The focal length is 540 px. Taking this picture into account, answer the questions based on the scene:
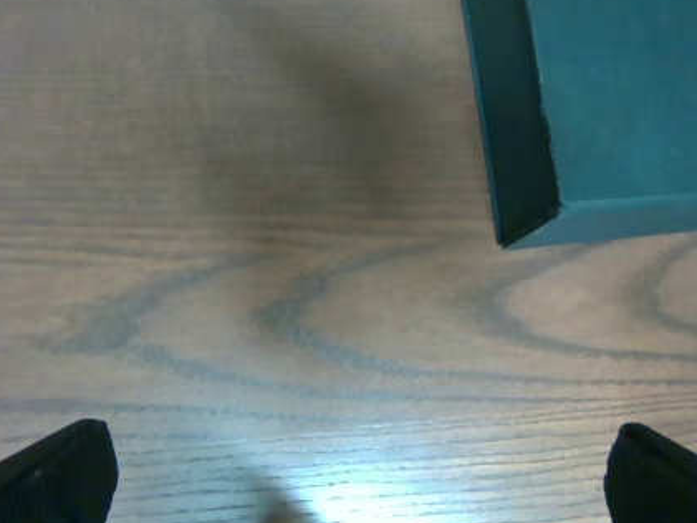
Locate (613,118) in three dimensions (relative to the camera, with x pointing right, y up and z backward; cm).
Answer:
(11.6, 6.3, -23.2)

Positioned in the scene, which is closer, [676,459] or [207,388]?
[676,459]

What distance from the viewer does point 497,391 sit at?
0.293 m

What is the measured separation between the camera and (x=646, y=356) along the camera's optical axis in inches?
11.85

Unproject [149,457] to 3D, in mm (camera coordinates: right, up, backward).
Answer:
(-102, -101, -277)

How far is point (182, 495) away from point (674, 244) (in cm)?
30.9

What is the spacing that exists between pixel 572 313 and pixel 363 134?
0.157 metres

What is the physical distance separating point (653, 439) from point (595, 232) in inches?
8.66

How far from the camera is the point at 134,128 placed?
30.4 cm

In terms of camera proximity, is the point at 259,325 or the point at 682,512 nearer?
the point at 682,512

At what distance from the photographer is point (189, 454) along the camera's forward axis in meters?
0.279

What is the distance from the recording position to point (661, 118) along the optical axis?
232 millimetres

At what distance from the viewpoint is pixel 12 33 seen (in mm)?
309

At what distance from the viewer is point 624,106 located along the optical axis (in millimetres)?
233

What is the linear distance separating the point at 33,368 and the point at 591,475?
0.302m

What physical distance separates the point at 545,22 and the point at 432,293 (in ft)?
0.477

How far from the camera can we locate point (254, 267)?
0.296 m

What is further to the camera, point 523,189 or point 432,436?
point 432,436

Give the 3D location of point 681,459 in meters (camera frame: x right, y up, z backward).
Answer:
(0.047, -0.028, -0.075)

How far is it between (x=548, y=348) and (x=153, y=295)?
0.719ft

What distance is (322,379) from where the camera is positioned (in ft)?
0.947

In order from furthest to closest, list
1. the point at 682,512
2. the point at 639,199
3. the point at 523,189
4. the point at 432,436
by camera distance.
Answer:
the point at 432,436 > the point at 523,189 > the point at 639,199 > the point at 682,512

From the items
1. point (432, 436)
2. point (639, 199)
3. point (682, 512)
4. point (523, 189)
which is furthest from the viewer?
point (432, 436)
